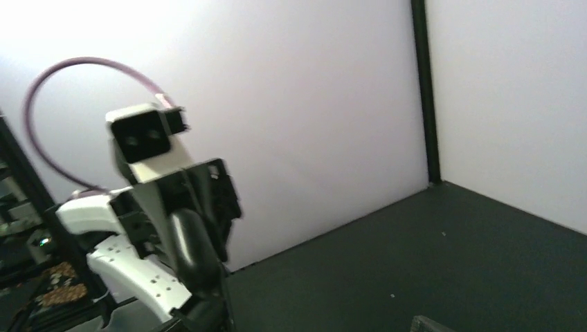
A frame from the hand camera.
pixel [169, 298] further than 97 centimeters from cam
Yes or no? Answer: No.
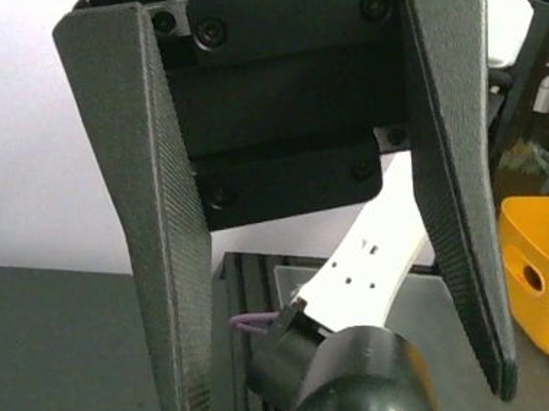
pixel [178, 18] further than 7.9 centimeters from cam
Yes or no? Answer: Yes.
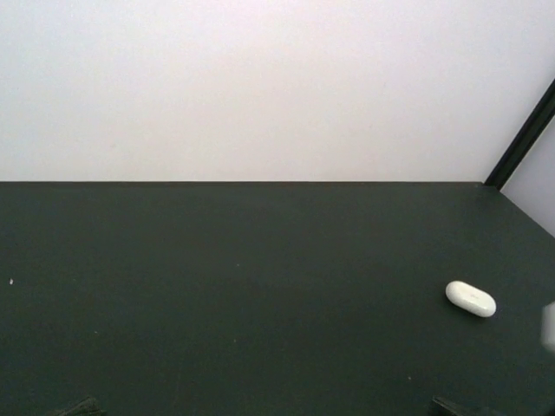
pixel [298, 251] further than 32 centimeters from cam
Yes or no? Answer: Yes.
